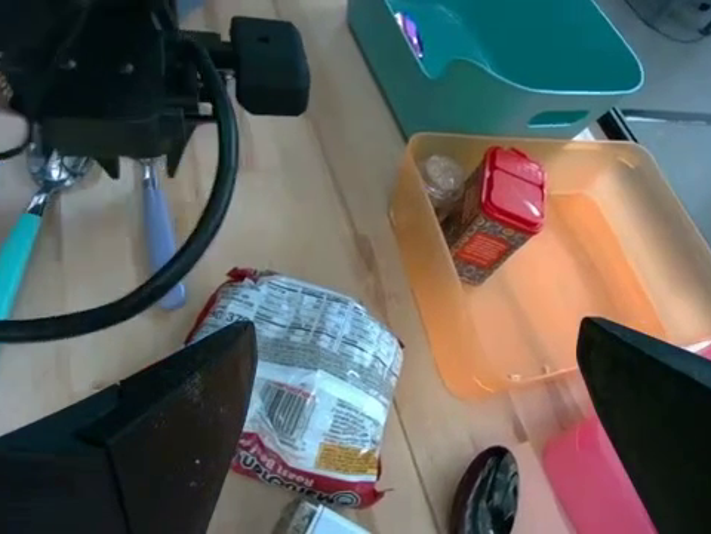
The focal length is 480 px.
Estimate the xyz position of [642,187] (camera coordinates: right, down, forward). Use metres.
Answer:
(0.267, -0.074, 0.433)

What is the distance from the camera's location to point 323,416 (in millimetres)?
253

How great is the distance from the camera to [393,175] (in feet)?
1.340

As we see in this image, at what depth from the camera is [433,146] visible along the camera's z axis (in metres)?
0.350

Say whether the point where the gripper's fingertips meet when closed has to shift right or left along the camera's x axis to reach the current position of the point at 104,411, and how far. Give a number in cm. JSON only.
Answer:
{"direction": "left", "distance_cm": 5.2}

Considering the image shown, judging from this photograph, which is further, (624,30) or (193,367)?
(624,30)

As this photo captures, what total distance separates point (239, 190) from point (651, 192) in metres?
0.363

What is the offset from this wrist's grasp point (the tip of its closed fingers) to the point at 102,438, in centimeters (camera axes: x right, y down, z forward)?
(-4.8, 0.3, -4.7)

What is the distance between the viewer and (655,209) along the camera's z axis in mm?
426

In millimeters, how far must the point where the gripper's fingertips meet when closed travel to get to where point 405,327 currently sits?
235

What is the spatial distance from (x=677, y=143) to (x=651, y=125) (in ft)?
0.528

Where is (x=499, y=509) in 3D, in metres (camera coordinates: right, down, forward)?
(0.085, 0.143, 0.281)

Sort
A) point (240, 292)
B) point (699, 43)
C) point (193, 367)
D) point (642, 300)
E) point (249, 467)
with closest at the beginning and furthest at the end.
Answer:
point (193, 367) < point (249, 467) < point (240, 292) < point (642, 300) < point (699, 43)

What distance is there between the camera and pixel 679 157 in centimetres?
219.6

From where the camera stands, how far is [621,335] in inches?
3.56

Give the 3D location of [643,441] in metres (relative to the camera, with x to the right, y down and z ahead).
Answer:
(0.051, 0.031, 0.083)

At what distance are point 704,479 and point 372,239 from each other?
308 mm

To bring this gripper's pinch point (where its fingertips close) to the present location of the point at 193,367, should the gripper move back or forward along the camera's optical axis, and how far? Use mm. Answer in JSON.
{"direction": "back", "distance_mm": 26}

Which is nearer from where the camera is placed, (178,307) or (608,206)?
(178,307)

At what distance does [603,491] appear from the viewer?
0.270 metres

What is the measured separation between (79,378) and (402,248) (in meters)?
0.221

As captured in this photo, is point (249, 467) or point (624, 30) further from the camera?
point (624, 30)

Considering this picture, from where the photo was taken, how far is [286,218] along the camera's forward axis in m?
0.357

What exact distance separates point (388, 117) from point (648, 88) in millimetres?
2620

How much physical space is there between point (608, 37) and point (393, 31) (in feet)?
0.630

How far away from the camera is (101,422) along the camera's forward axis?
0.215 ft

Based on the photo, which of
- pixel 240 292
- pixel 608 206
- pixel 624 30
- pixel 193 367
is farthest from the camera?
pixel 624 30
